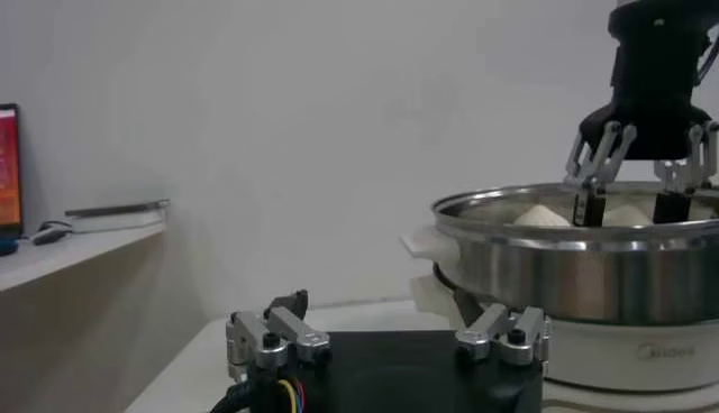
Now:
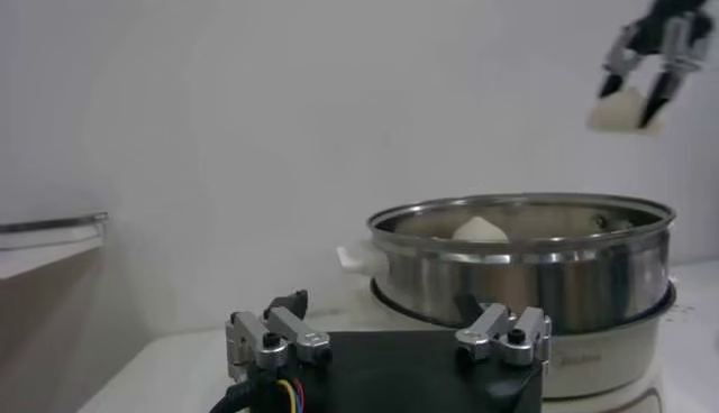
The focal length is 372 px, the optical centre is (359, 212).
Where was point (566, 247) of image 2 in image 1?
[651, 235]
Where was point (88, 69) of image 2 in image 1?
[153, 62]
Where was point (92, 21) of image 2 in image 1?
[157, 17]
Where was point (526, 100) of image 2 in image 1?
[587, 83]
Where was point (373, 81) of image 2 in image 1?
[425, 67]
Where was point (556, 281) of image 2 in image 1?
[639, 269]
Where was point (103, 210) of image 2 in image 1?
[166, 197]
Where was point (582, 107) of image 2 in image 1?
hidden
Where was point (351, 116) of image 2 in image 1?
[402, 103]
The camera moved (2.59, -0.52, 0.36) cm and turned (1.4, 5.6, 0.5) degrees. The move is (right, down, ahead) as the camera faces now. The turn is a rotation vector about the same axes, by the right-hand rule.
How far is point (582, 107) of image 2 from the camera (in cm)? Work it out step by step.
In image 1: hidden, so can't triangulate
Estimated depth ~ 69.5 cm
